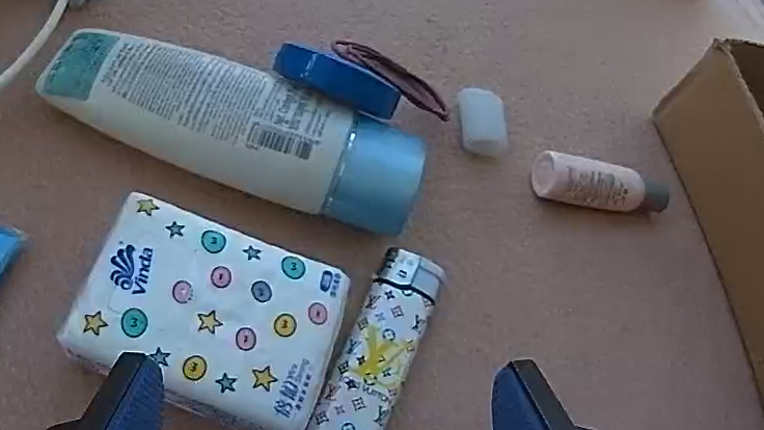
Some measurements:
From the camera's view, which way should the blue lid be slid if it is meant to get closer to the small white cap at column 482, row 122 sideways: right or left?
right

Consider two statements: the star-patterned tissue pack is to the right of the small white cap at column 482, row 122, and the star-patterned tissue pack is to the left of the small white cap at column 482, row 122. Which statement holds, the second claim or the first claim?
the second claim

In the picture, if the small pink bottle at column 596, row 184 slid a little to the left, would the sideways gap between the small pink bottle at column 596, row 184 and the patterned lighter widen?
no

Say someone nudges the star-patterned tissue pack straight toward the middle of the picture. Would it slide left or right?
right

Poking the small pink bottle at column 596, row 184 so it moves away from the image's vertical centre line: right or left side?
left

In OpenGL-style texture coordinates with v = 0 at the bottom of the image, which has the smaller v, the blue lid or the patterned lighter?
the patterned lighter

